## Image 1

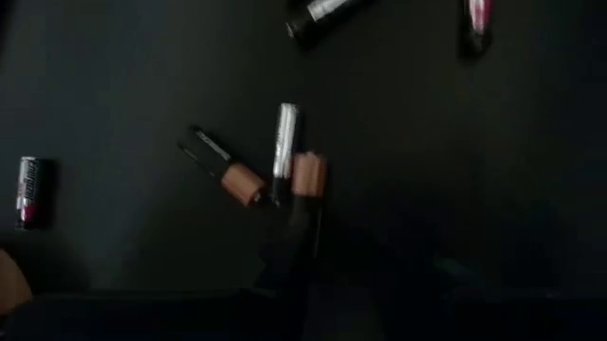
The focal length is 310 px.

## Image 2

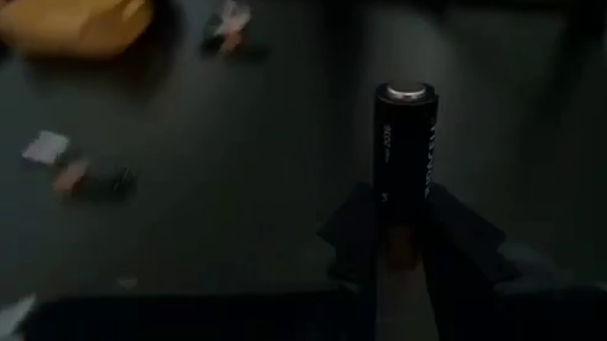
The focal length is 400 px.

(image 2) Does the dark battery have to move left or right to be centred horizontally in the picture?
left
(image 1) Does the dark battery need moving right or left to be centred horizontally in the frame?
right
